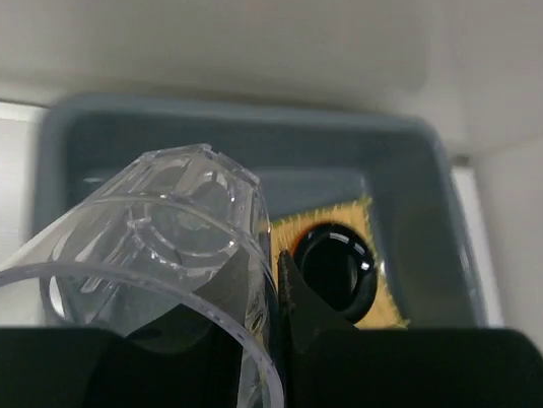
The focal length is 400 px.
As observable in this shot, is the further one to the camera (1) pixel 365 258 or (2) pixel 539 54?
(1) pixel 365 258

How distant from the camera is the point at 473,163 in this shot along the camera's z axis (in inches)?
33.53

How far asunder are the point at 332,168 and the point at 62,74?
1.237 ft

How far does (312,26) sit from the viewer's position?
356mm

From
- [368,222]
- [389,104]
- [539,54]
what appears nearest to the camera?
[539,54]

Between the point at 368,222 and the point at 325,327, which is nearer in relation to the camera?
the point at 325,327

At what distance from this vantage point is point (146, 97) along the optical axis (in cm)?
34.6

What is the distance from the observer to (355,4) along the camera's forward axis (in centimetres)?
32.9

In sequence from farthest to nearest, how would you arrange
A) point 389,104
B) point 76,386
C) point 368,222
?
point 368,222 > point 389,104 > point 76,386

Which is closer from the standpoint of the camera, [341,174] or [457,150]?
[341,174]

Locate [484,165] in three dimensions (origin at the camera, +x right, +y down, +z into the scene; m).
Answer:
(0.449, -0.080, 0.830)

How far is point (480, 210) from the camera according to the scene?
2.681 ft

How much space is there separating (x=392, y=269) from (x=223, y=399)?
561 millimetres

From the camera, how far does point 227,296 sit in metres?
0.098

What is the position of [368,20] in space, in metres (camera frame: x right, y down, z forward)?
(0.086, -0.162, 0.352)

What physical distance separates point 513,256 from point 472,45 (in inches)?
20.85

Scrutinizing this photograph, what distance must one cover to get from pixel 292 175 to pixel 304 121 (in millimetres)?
156

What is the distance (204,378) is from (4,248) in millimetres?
425

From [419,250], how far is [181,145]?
14.42 inches

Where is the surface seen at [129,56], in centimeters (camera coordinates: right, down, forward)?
(-13.2, -13.8, 37.4)

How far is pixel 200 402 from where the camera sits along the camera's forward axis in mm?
63

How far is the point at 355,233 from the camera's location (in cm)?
57.3

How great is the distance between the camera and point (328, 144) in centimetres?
50.6
